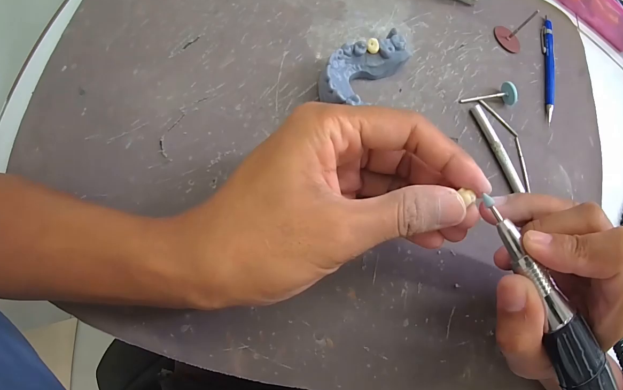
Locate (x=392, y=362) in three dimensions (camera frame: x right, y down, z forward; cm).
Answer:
(4.7, 10.1, 17.6)

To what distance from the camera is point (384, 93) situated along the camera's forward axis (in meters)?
0.203

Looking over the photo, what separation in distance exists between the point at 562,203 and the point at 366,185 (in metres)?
0.099

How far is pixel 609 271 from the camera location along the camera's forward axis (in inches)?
3.18

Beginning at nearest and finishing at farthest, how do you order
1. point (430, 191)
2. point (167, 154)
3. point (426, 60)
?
point (430, 191) → point (167, 154) → point (426, 60)

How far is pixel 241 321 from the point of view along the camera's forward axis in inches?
6.73

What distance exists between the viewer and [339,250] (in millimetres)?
117

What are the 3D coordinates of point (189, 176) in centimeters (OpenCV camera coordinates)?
(-7.0, -1.1, 18.1)

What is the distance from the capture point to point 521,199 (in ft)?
0.415

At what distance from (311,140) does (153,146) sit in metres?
0.109

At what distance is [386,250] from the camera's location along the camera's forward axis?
0.186 metres

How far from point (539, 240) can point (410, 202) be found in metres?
0.055

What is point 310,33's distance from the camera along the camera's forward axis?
0.204 meters

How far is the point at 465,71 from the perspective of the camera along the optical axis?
0.703 feet

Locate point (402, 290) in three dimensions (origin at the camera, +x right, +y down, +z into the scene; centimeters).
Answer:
(5.4, 5.7, 18.4)

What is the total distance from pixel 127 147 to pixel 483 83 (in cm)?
25.1

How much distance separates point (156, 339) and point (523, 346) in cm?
18.7

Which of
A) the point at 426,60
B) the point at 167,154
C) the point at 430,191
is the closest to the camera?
the point at 430,191

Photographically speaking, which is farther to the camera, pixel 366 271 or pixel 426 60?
pixel 426 60

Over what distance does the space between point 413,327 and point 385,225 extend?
0.313 ft

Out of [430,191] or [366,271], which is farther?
[366,271]

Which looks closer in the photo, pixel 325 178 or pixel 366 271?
pixel 325 178

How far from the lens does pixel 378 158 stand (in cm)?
15.4
